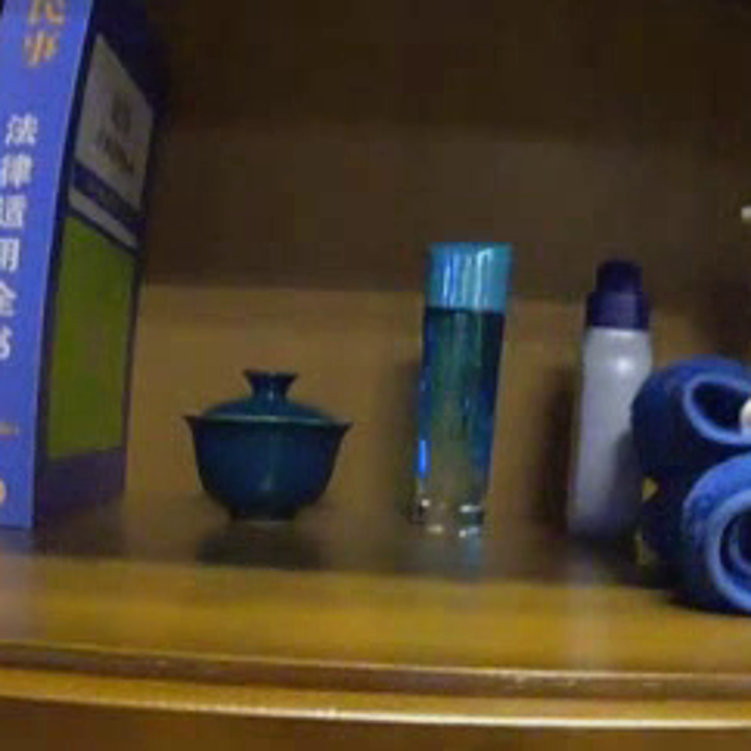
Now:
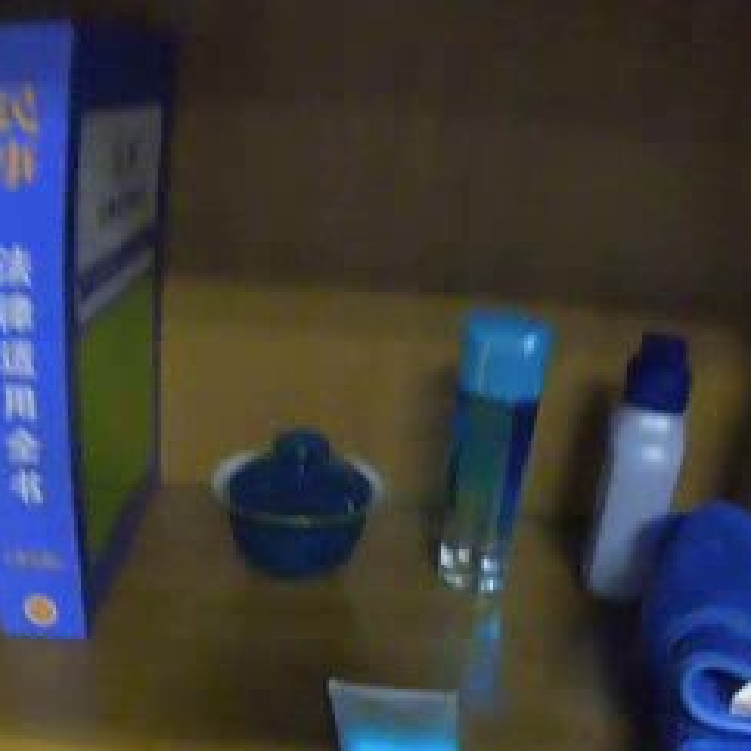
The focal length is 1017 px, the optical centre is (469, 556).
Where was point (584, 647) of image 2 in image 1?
[575, 560]
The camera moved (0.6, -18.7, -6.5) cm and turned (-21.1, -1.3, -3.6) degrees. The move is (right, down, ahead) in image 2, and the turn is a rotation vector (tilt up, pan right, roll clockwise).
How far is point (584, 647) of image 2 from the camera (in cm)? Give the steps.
Match in image 1: (575, 560)
Lens distortion: too large to triangulate
Depth ≈ 43.4 cm
